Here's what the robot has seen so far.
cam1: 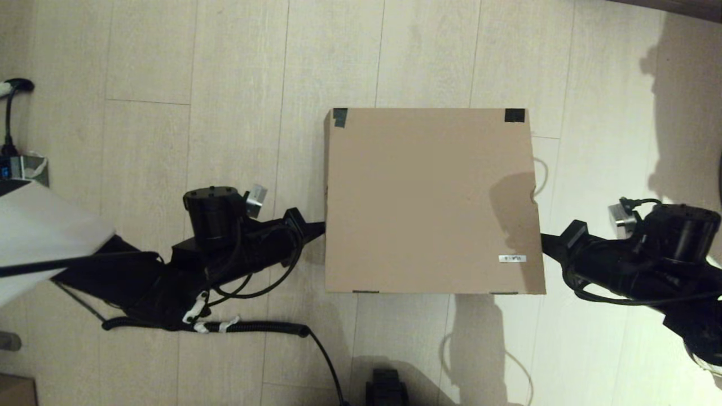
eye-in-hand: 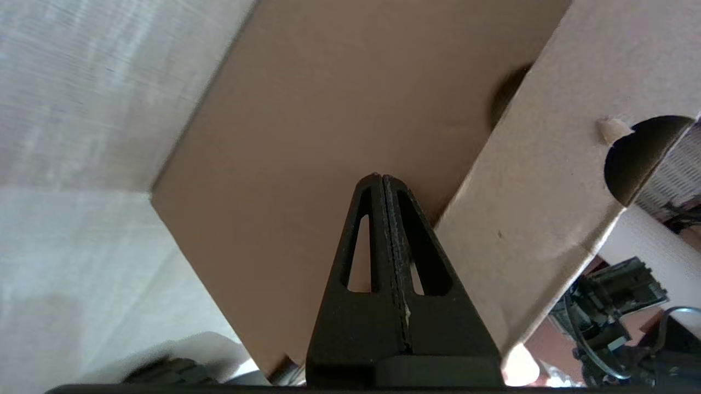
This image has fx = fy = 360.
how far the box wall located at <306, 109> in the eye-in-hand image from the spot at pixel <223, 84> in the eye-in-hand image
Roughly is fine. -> around 54 mm
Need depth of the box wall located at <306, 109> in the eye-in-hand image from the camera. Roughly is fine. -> around 154 mm
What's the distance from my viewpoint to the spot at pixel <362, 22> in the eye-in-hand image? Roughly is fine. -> around 143 mm
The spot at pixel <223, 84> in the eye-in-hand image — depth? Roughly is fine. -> around 178 mm
